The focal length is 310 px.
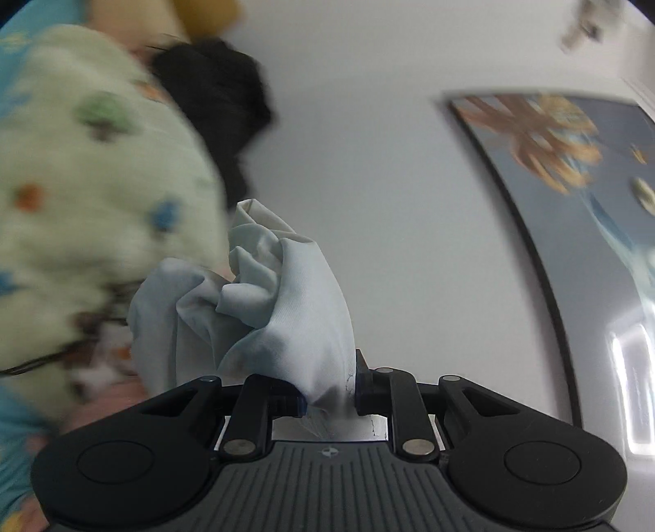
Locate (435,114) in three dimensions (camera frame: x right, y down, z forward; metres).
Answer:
(0.310, -0.502, 0.754)

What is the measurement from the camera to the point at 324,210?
70.8 cm

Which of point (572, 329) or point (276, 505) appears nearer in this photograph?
point (276, 505)

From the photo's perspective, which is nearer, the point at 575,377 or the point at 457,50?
the point at 575,377

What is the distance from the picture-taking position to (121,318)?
30.3cm

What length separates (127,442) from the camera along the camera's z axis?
0.053m

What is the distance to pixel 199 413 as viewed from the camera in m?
0.072

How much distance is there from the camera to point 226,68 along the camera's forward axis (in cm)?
65.8

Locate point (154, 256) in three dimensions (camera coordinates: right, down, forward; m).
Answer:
(-0.216, -0.036, 0.333)

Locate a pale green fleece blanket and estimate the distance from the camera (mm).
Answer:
(82, 197), 231 mm

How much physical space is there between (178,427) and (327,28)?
46.50 inches

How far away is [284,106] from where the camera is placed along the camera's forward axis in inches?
38.06

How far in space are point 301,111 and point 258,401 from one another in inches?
41.31

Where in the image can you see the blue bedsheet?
(12, 413)

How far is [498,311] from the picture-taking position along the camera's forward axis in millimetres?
511

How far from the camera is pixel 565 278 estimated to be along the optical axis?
1.518ft

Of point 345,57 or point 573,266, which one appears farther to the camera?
point 345,57

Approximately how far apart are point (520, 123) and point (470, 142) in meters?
0.173

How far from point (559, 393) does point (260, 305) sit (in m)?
0.569

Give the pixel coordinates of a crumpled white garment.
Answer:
(283, 311)
